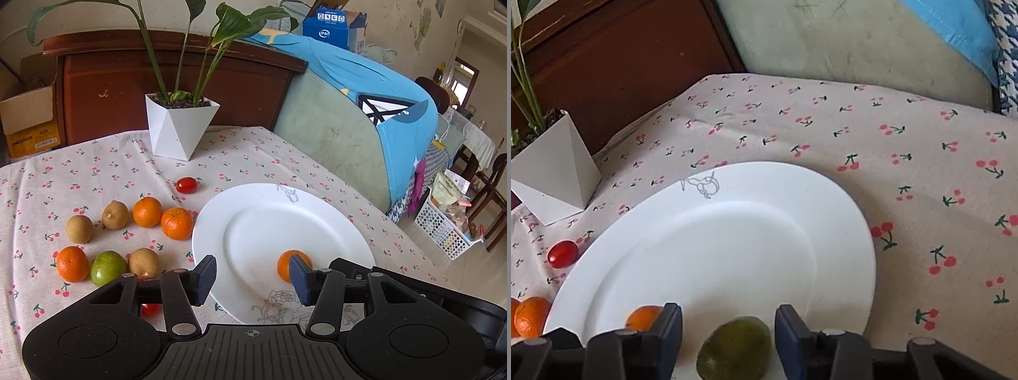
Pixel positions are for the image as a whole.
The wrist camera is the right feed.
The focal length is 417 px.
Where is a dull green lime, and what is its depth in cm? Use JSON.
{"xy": [733, 353], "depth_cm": 16.3}
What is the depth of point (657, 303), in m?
0.239
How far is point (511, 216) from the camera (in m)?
0.431
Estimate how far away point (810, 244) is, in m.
0.216
